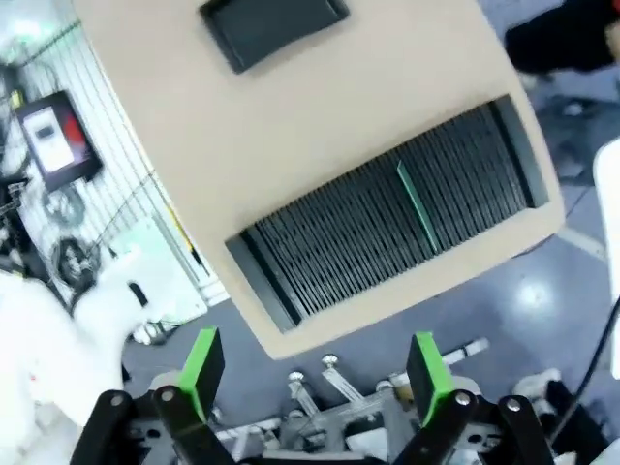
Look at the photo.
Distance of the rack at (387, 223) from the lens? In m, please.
0.507

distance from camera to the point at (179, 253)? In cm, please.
71.8

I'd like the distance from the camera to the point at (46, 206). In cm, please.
70.8

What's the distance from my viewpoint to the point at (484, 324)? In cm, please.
152.1

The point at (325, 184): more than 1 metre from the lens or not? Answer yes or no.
No.

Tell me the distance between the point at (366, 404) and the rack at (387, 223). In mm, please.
1325

